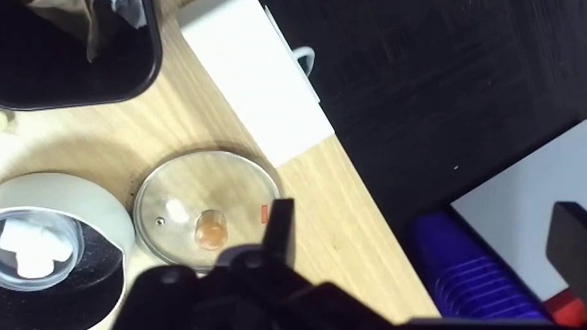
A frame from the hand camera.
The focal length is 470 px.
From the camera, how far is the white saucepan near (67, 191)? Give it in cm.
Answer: 48.8
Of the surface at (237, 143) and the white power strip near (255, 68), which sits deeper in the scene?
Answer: surface at (237, 143)
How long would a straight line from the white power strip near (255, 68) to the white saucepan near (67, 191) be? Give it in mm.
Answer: 224
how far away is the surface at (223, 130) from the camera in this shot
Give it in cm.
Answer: 54.0
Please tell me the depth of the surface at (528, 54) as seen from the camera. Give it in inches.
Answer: 51.4
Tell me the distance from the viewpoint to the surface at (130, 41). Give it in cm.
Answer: 39.6
